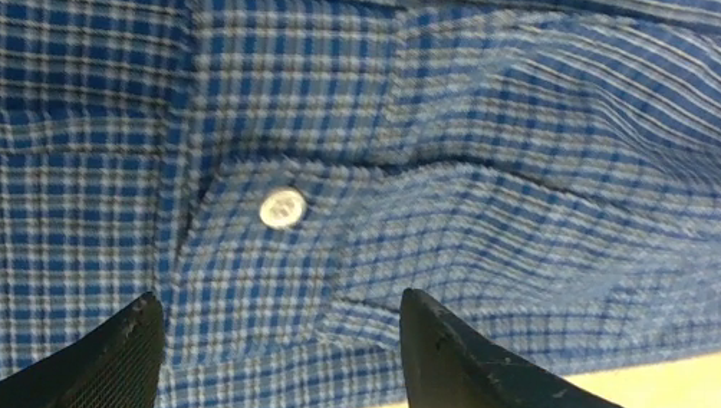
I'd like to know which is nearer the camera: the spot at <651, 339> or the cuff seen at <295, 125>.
The cuff seen at <295, 125>
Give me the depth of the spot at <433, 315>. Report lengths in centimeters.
12.6 cm
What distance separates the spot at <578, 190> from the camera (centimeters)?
22.6 cm
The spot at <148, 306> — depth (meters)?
0.128 m
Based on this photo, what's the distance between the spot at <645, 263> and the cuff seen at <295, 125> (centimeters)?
17.0 cm
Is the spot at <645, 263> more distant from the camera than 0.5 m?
No
